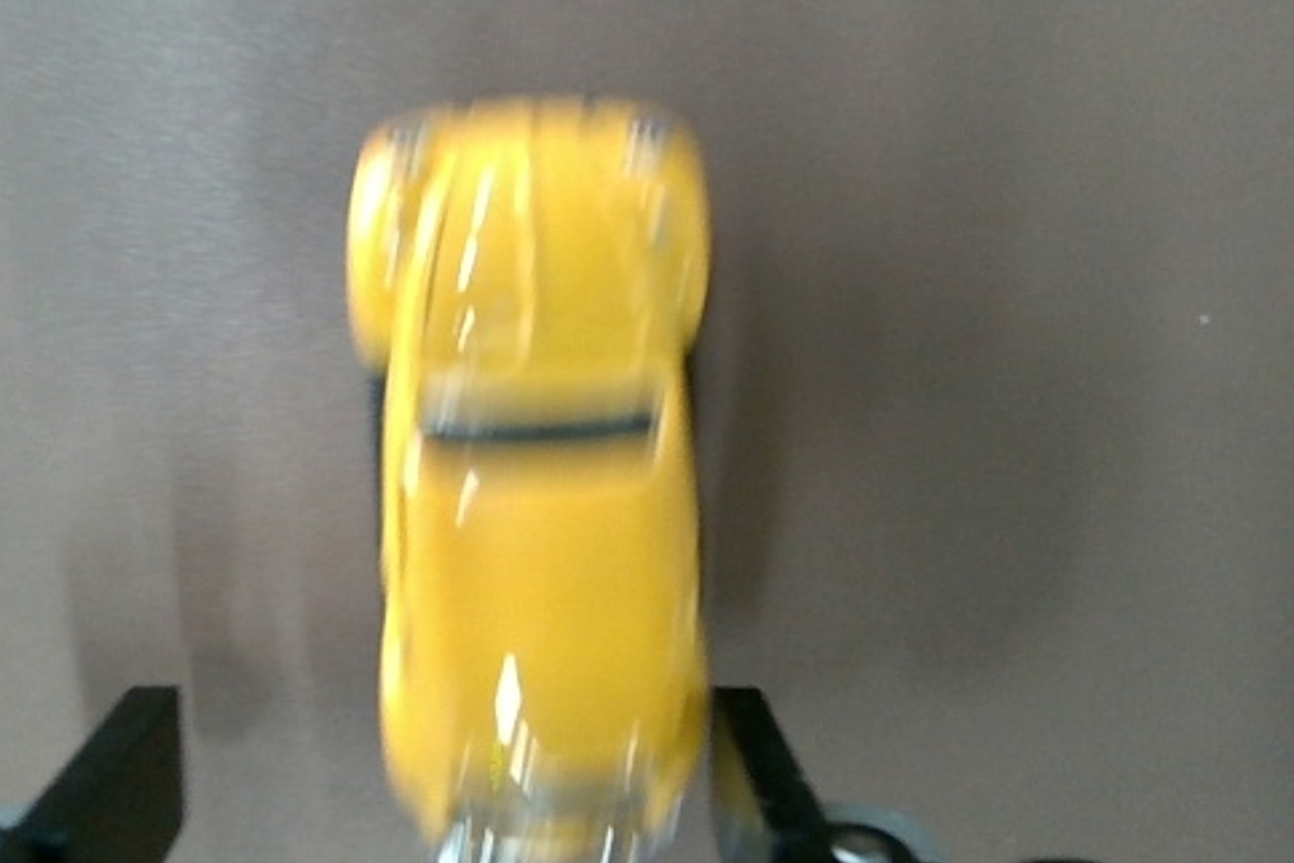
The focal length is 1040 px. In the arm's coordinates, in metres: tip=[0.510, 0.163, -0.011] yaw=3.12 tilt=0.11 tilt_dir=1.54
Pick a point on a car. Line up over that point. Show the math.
Car: at (531, 505)
Going straight down, the gripper lands at: (446, 717)
Gap right in the image ~ 0.013 m
Gap up in the image ~ 0.049 m
Image right, in the arm's axes = (cos(yaw), sin(yaw)) = (cos(3.12), sin(3.12)) = (-1.000, 0.022)
Image up, in the arm's axes = (-sin(yaw), cos(yaw)) = (-0.022, -1.000)
Move = gap right * image right + gap up * image up = 0.013 * (-1.000, 0.022) + 0.049 * (-0.022, -1.000) = (-0.014, -0.049) m
Target = tip + move = (0.510, 0.163) + (-0.014, -0.049) = (0.496, 0.114) m
Distance to move = sqrt((-0.014)**2 + (-0.049)**2) = 0.051 m
Already lined up (within 0.02 m)? 0.051 >= 0.02, so no
